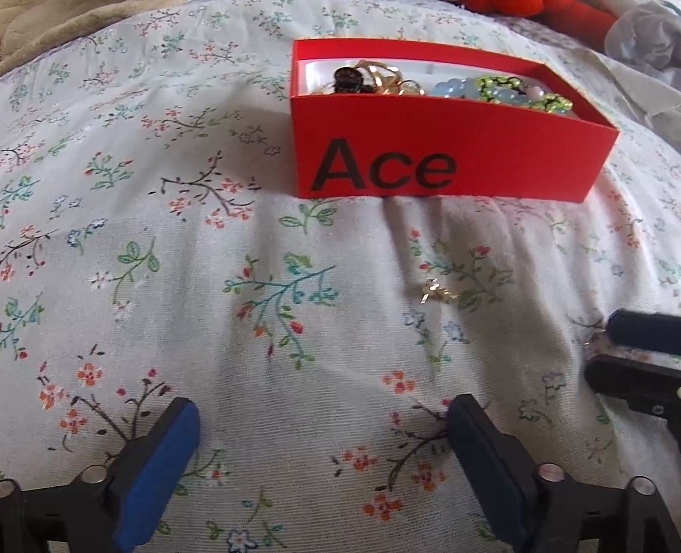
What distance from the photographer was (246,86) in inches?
9.85

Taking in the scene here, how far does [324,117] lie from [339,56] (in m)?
0.091

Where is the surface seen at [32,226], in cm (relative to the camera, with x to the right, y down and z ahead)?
(-18.3, -3.4, 15.2)

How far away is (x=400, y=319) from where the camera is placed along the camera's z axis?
0.459 feet

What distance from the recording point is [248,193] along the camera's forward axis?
17.5 centimetres

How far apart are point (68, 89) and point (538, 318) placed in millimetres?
562

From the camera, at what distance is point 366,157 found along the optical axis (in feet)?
0.533

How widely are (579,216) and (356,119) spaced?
0.484 feet

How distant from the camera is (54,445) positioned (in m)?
0.087

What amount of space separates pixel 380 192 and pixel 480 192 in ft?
0.187

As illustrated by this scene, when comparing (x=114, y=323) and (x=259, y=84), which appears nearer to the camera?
(x=114, y=323)

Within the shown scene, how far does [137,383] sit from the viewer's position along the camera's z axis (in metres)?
0.112

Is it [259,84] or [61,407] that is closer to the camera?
[61,407]

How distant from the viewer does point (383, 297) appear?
0.145 metres

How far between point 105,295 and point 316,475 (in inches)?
4.53

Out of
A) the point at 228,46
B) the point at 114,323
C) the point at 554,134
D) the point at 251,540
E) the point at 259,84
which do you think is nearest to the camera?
the point at 251,540

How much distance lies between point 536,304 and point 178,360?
0.476ft

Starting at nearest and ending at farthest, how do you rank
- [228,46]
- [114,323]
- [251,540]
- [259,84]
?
[251,540]
[114,323]
[259,84]
[228,46]

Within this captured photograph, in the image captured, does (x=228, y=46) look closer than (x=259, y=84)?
No

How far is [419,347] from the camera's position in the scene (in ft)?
0.435

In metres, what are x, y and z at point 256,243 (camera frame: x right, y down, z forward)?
(-0.037, -0.015, 0.155)

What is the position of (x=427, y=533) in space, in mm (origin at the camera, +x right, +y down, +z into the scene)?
(27, 77, 84)

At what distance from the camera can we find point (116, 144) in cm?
20.3
